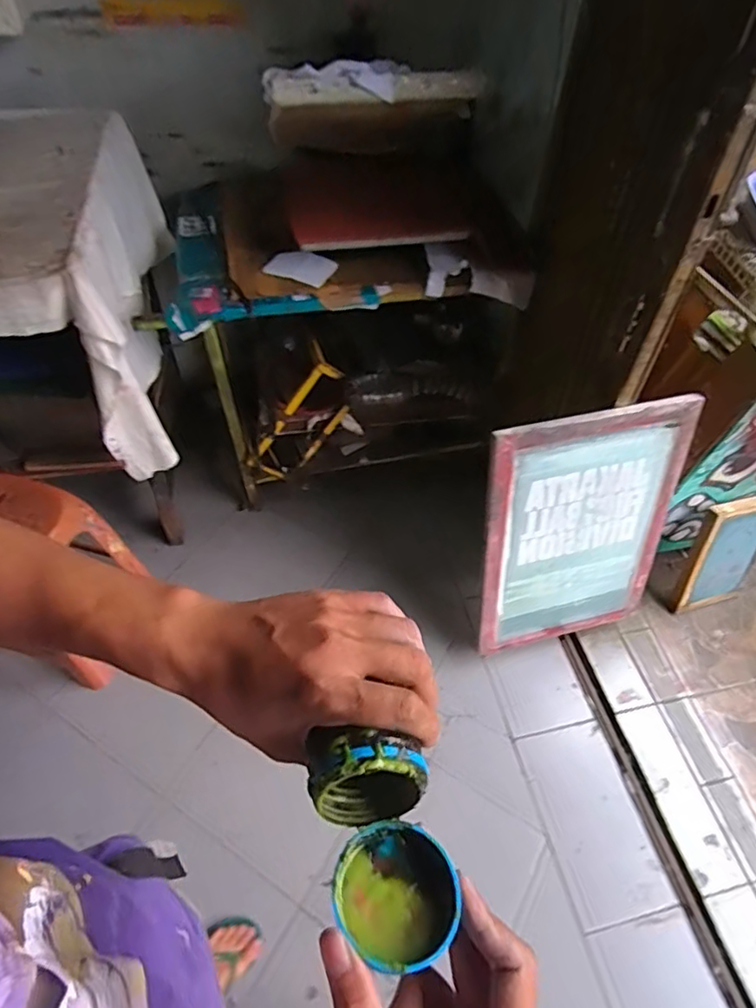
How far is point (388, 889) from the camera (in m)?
0.271
